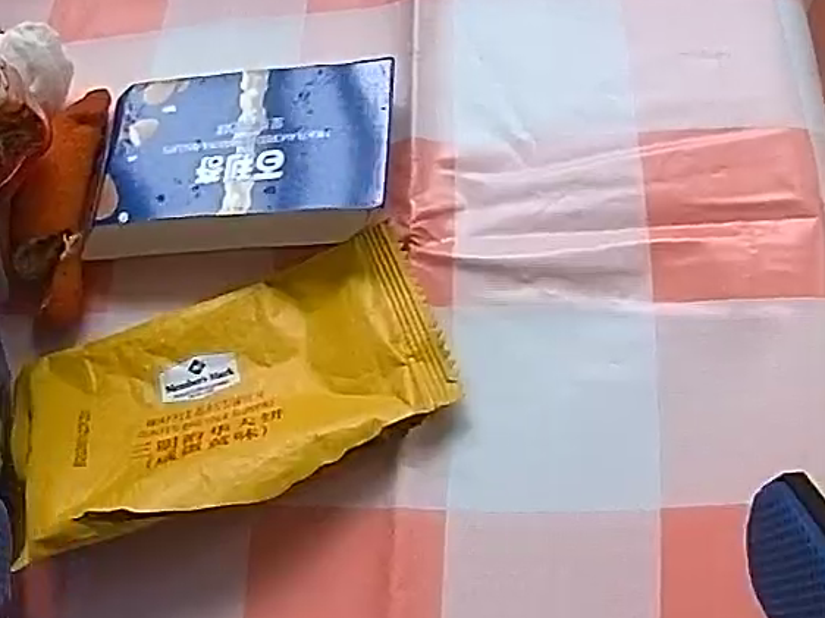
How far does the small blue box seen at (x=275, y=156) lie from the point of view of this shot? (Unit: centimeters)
26.0cm
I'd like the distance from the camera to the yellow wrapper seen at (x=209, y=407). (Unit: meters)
0.240m
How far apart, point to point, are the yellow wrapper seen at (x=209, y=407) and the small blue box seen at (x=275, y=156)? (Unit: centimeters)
7.4cm
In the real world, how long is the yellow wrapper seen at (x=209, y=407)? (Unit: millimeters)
120mm
